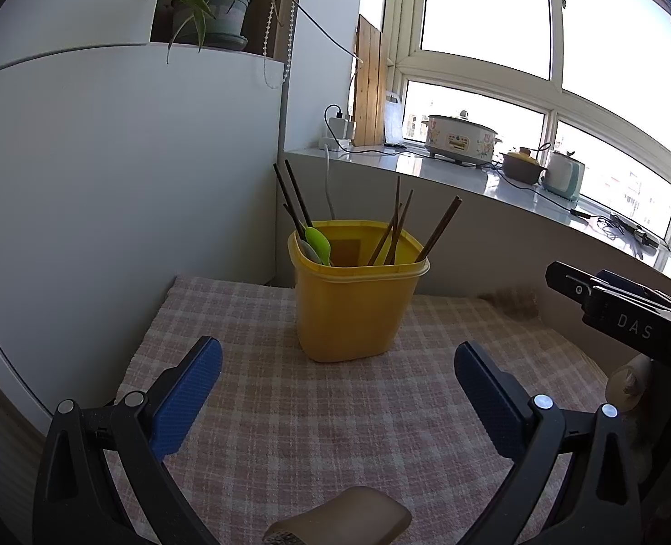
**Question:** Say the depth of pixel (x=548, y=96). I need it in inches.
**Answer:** 28.0 inches

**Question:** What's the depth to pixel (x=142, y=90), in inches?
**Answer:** 9.6 inches

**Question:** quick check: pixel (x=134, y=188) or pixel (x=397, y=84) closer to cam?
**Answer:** pixel (x=134, y=188)

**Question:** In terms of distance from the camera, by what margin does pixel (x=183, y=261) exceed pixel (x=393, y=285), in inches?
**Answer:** 6.1 inches

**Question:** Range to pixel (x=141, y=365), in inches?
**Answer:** 10.5 inches

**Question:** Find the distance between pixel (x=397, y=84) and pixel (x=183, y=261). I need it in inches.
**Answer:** 43.1 inches

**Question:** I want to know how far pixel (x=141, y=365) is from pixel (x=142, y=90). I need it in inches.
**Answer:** 13.8 inches

